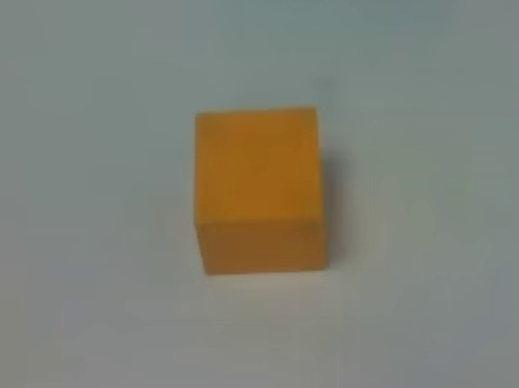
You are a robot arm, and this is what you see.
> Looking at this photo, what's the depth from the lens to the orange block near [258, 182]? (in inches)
14.3 inches.
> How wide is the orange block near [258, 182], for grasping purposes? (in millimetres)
39 millimetres.
